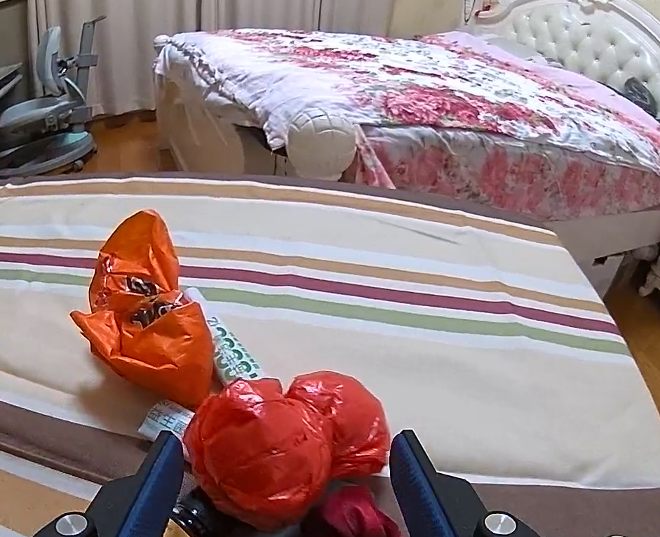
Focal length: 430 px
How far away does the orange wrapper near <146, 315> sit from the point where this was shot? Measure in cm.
around 16.6 centimeters

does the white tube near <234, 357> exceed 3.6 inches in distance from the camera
yep

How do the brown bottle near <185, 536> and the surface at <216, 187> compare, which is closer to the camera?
the brown bottle near <185, 536>

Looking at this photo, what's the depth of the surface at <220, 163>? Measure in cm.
around 103.8 centimeters

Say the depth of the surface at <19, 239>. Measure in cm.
around 26.8 centimeters

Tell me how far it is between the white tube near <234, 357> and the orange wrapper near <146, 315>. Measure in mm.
around 43 millimeters

